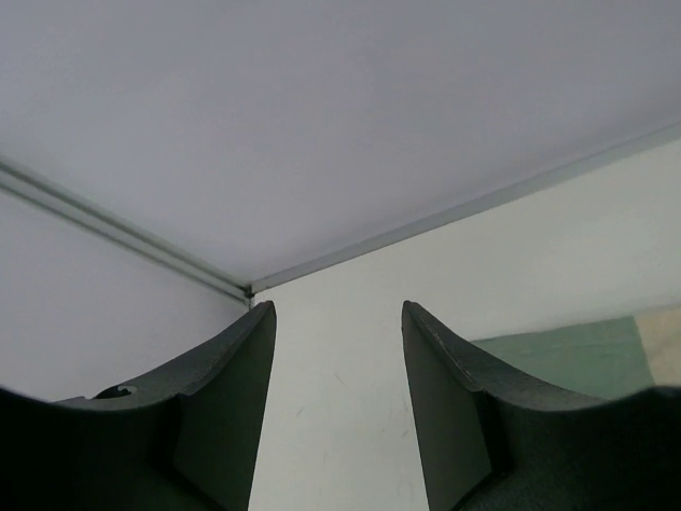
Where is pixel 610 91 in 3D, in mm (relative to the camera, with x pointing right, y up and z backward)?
(277, 169, -431)

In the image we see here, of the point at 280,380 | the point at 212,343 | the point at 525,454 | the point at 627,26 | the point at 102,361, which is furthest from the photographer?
the point at 280,380

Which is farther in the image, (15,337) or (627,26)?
(15,337)

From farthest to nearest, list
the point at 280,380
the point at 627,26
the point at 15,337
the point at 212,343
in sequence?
the point at 280,380 > the point at 15,337 > the point at 627,26 > the point at 212,343

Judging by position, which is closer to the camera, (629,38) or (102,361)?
(629,38)

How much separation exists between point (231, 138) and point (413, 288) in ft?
0.958

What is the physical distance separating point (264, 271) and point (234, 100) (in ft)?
1.173

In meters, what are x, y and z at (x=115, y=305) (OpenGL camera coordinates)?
(-0.310, -0.069, -0.580)

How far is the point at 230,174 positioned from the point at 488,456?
0.513 meters

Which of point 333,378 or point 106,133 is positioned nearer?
point 106,133

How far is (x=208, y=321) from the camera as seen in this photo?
0.709 meters

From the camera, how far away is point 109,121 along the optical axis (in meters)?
0.458

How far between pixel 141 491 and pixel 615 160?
0.561 meters

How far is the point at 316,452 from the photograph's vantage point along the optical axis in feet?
1.756

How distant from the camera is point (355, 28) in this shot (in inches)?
14.76

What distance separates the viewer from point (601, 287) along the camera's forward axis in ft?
1.401

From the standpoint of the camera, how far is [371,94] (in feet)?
1.421

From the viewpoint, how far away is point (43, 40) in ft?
1.249

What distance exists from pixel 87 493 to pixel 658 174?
55.3 centimetres

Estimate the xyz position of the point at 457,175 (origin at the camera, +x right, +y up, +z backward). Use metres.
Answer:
(0.148, 0.102, -0.537)

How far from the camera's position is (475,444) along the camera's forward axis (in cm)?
6.7

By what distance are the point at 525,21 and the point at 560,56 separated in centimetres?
5.8

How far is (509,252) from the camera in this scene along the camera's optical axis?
50.2cm
